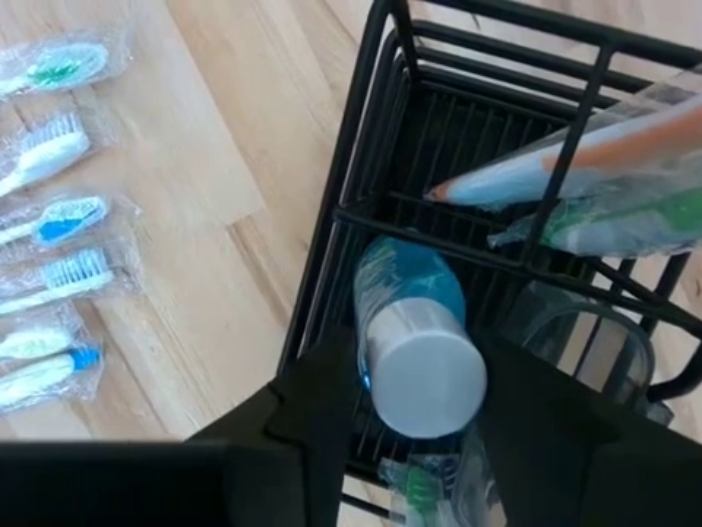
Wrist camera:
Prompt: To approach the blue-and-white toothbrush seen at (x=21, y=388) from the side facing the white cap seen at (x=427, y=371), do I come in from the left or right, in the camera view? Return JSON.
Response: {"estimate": "right"}

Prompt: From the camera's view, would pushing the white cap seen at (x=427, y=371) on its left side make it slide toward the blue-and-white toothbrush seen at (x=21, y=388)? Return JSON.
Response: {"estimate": "no"}

